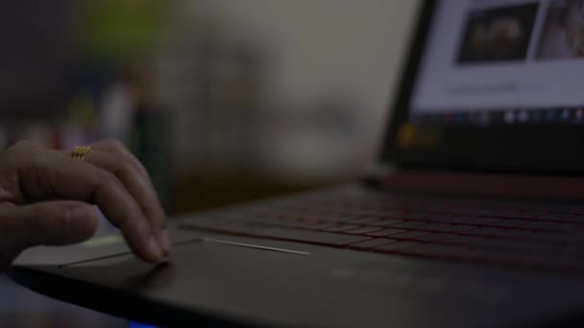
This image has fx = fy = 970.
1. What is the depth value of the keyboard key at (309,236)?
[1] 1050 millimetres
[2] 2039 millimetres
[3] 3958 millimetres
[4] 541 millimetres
[4] 541 millimetres
